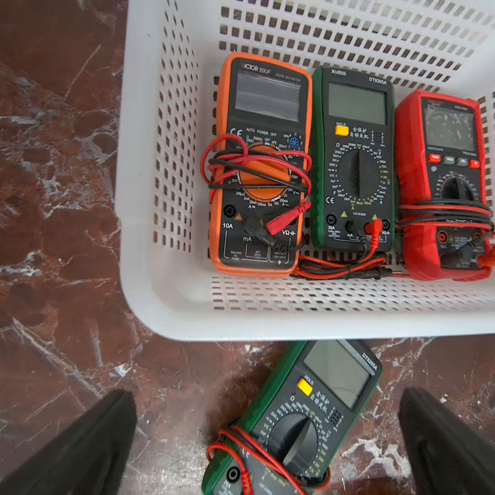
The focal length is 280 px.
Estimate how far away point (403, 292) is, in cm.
24.2
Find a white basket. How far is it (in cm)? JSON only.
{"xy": [470, 48], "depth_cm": 27.1}
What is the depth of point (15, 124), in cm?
23.3
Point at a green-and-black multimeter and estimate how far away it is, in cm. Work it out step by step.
Position in the image: (352, 148)
Edge pixels: (352, 70), (353, 250)
Span in pixels = √((353 − 352)² + (250 − 70)²) = 180 px
Actual span ≈ 16.6 cm
Distance = focal length × actual span ÷ span in pixels = 280 × 16.6 ÷ 180 = 25.8 cm
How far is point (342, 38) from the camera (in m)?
0.258
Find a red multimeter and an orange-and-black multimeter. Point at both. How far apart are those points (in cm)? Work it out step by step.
Red multimeter: pixel (446, 224), depth ≈ 24.4 cm
Orange-and-black multimeter: pixel (264, 105), depth ≈ 23.4 cm
Gap across the image ≈ 18.4 cm
Depth gap = 24.4 − 23.4 = 1.0 cm
Distance = √(gap across the image² + depth gap²) = √(18.4² + 1.0²) = 18.4 cm
